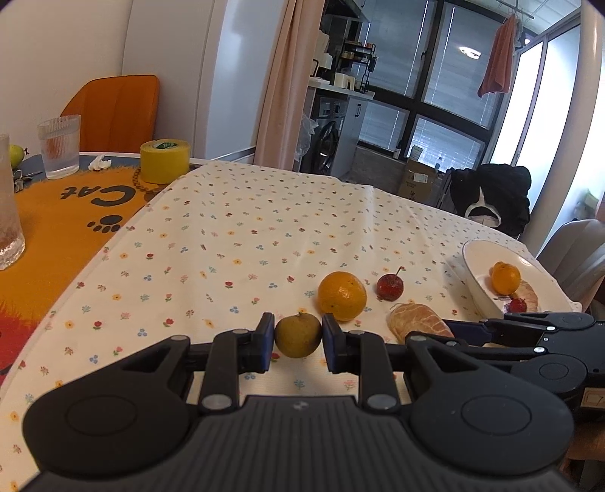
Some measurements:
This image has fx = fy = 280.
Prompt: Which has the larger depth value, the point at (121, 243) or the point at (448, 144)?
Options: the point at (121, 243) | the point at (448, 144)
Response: the point at (448, 144)

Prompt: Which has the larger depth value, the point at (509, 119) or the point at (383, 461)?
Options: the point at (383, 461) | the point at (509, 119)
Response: the point at (509, 119)

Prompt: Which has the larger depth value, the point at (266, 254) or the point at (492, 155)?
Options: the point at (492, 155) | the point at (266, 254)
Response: the point at (492, 155)

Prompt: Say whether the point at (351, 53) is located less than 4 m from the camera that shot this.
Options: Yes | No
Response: Yes

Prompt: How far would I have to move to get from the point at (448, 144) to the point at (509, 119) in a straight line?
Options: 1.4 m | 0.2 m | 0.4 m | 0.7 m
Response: 0.7 m

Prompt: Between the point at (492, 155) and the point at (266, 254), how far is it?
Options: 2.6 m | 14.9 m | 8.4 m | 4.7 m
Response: 2.6 m

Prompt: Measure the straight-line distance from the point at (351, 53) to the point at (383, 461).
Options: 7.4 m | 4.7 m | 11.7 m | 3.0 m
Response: 3.0 m

